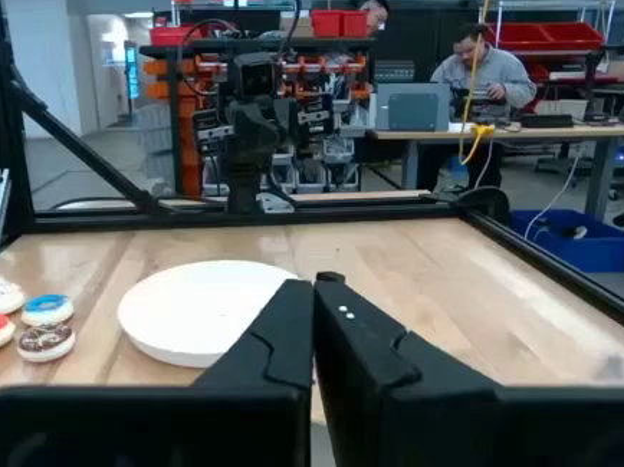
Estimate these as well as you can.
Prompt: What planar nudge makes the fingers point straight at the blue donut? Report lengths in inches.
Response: The end effector points straight at the blue donut after shifting 9.2 in left and 7.8 in down.

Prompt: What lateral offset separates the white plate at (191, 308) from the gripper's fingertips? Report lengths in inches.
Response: To line the gripper up with the white plate, it needs to move 3.5 in left.

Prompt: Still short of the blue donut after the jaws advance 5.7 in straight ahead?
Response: yes

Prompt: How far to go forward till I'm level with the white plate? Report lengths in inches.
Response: Moving straight along its axis, the tool tip reaches the level of the white plate after 12.7 in.

